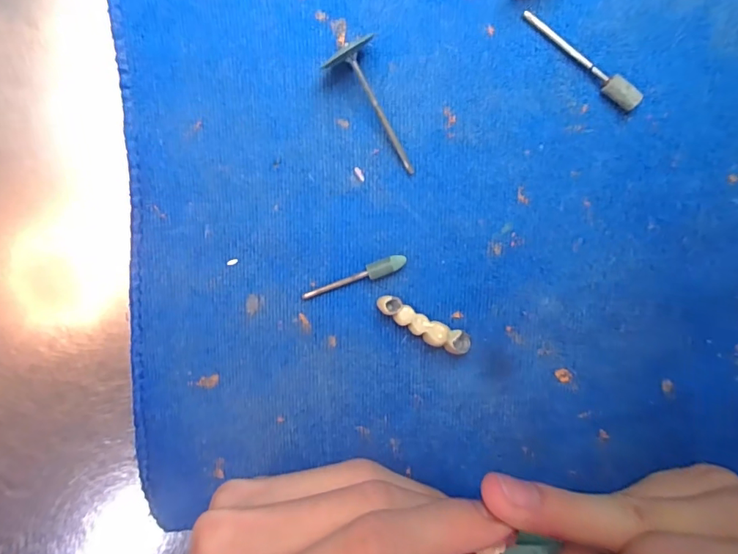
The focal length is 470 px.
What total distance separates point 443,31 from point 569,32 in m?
0.043

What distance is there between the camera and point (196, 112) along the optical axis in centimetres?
16.8

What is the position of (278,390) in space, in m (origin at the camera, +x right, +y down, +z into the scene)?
(-0.036, 0.045, 0.187)

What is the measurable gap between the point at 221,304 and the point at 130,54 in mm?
94

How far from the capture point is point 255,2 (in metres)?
0.162

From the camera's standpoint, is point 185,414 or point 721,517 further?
point 185,414

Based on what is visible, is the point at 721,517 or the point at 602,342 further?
the point at 602,342

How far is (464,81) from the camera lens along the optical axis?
166mm

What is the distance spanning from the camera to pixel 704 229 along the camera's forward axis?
175mm

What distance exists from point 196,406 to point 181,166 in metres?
0.095

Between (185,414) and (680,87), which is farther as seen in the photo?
(185,414)

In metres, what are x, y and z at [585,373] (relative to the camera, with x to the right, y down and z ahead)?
(0.084, 0.037, 0.185)

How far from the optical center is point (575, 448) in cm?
19.2

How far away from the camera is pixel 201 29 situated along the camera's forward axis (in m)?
0.163

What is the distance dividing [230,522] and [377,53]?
0.163 meters

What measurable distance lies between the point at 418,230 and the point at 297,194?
0.047 m

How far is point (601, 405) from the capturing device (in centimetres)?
18.8

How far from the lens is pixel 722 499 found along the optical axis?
159 millimetres

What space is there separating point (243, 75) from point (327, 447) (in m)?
0.146

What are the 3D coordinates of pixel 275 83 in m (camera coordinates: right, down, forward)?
(-0.034, -0.069, 0.167)

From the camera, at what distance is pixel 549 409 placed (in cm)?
18.9
